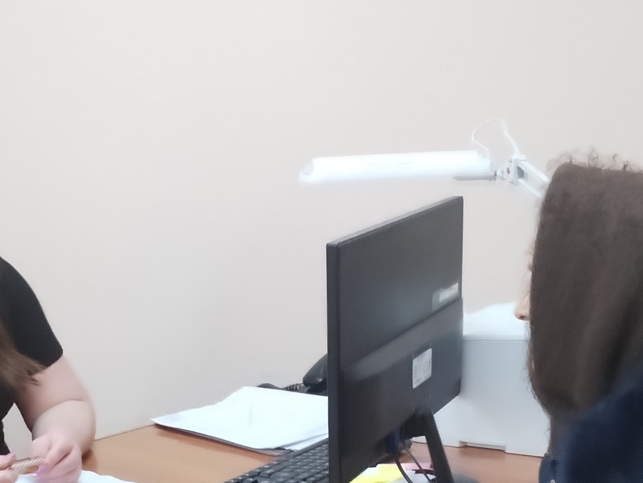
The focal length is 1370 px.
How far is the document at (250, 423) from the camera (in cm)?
234.9
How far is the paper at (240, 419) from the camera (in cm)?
234.9
